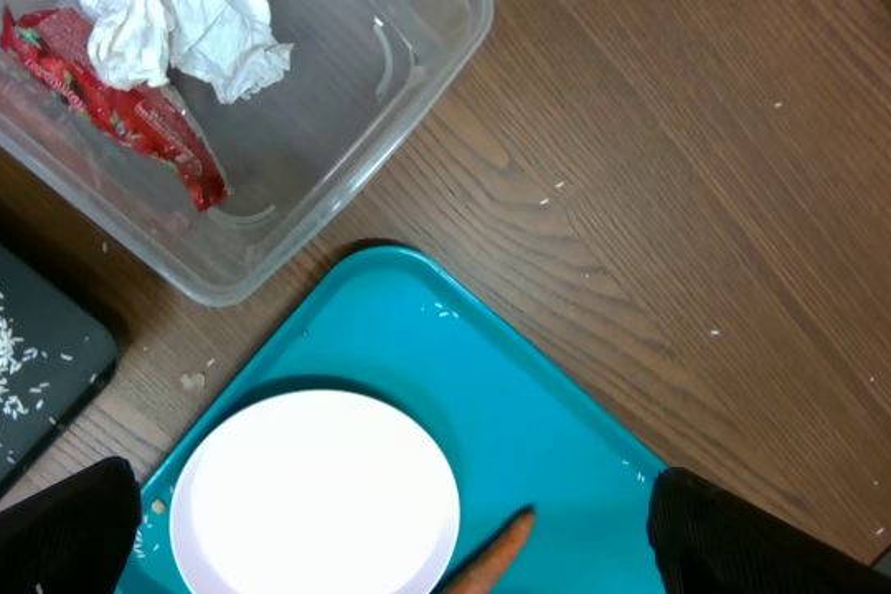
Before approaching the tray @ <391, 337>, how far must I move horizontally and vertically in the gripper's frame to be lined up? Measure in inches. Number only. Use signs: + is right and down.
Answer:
-0.1, 4.1
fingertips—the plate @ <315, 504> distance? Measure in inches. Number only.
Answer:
11.4
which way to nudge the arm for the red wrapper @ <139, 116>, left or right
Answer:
left
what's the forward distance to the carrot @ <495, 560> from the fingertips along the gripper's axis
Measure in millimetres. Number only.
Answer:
187
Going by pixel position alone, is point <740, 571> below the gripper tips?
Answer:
yes
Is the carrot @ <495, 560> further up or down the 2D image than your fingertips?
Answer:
down
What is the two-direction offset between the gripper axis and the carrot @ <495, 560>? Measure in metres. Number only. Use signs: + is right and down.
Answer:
0.070, 0.260
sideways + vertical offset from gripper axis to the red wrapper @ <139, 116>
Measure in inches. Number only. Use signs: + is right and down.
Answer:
-5.2, -1.4
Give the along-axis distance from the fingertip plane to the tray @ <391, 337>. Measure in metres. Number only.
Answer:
0.235
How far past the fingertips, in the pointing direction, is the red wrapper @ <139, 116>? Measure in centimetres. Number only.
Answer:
21.8
